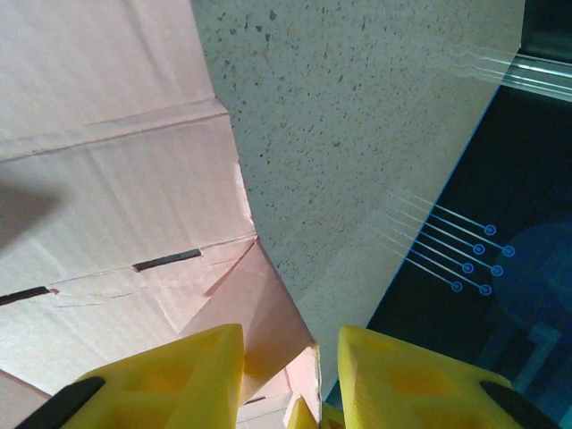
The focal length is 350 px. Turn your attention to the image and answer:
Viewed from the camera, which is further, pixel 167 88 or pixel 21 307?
pixel 21 307

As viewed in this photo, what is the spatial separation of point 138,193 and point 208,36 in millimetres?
75

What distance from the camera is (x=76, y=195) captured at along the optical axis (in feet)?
0.283

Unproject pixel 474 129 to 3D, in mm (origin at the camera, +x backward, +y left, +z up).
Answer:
(-554, -302, 136)

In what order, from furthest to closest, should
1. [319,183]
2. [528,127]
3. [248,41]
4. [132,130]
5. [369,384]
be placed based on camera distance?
[528,127] > [319,183] > [248,41] > [132,130] > [369,384]

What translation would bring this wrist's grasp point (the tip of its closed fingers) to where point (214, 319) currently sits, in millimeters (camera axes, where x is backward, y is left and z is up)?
(-21, 25, 0)

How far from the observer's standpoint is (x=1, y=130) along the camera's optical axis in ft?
0.245

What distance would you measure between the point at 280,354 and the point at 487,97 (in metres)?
0.580

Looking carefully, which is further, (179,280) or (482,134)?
(482,134)

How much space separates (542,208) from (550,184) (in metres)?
0.040

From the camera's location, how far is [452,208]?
61.6 cm

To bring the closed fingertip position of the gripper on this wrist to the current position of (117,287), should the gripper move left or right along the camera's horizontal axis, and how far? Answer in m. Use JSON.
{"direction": "left", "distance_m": 0.055}

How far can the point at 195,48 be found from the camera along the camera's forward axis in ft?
0.256

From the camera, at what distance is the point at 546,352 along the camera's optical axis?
523mm

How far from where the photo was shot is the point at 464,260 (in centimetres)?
59.6

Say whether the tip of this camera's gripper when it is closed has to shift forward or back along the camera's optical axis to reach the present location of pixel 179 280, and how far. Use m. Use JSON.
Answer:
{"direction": "forward", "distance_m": 0.021}

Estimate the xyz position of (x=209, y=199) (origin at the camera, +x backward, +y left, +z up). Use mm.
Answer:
(-99, 22, 4)

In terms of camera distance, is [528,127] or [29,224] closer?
[29,224]

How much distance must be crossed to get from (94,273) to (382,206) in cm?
32.4

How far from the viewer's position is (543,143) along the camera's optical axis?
557mm

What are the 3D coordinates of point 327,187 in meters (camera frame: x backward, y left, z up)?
(-0.262, -0.031, 0.020)

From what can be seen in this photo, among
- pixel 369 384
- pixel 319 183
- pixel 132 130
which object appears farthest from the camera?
pixel 319 183

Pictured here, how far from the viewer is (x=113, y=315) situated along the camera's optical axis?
0.390 feet

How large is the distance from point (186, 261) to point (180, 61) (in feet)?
0.191

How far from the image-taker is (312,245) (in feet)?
0.948

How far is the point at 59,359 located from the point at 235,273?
0.253 ft

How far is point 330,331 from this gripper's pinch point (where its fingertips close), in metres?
0.380
